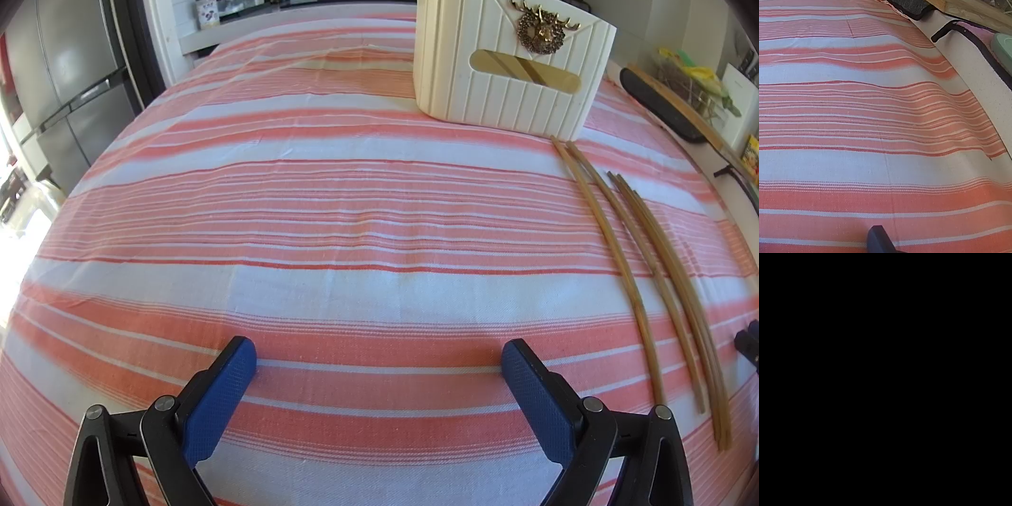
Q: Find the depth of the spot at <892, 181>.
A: ~145 millimetres
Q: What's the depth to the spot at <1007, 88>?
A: ~167 millimetres
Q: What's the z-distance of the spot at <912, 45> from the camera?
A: ~309 millimetres
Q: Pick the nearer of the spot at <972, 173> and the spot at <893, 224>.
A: the spot at <893, 224>
